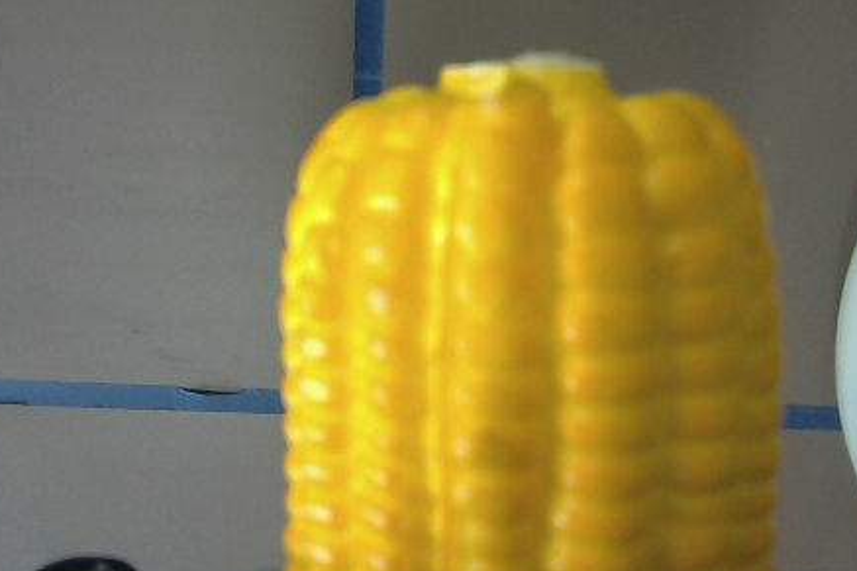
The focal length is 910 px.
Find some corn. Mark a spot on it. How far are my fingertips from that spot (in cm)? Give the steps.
Where the fingertips would meet: at (485, 513), depth ≈ 16.0 cm
Corn: at (530, 316), depth ≈ 9.3 cm
Forward = object depth - fingertip depth = 9.3 - 16.0 = -6.7 cm
Right of the fingertips ≈ 0.0 cm
Down from the fingertips ≈ -4.5 cm
Total distance = √(forward² + right² + down²) = √((-6.7)² + 0.0² + (-4.5)²) = 8.1 cm
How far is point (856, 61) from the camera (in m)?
0.30
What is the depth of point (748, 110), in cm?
30.8
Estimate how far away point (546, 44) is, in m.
0.30
